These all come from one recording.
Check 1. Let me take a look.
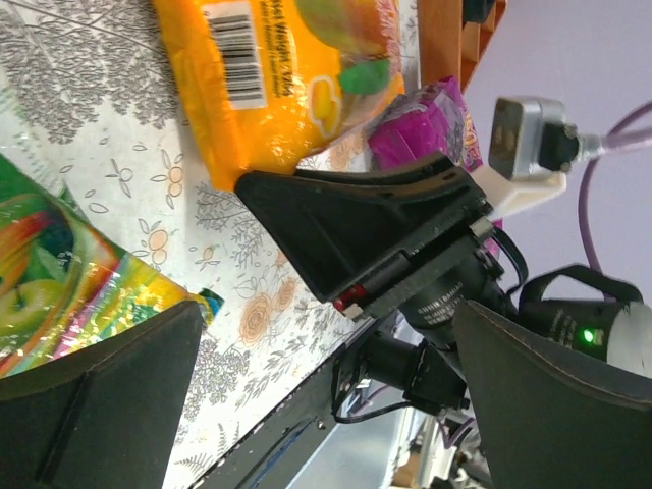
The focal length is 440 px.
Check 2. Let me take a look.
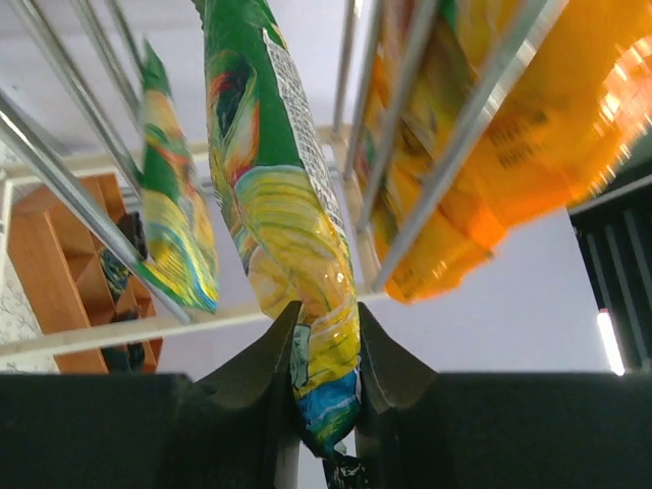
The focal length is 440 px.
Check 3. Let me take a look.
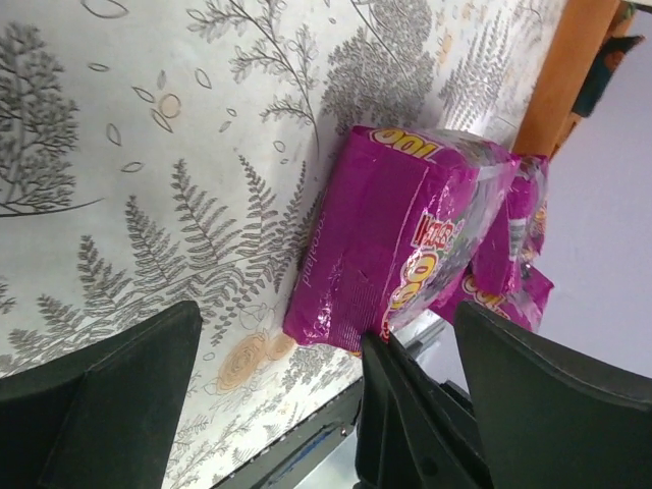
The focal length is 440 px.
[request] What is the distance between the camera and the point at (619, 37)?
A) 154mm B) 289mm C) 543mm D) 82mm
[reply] C
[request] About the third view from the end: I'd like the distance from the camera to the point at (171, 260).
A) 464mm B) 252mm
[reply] B
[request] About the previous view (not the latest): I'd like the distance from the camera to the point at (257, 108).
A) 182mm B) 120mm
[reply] B
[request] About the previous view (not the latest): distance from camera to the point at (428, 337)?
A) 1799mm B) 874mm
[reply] B
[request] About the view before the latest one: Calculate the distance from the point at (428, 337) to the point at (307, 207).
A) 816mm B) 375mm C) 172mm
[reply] A
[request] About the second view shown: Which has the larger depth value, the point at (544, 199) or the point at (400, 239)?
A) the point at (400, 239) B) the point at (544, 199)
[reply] A
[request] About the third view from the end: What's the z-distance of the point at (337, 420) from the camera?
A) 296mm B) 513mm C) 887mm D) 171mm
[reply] B
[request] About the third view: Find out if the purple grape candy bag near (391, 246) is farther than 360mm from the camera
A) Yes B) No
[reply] B
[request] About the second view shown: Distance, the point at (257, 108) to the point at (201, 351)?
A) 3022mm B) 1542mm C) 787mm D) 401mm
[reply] C
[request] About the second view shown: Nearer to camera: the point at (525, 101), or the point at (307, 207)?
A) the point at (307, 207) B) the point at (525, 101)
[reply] A
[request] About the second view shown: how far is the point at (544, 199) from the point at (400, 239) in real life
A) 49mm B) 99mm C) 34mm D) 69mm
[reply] B
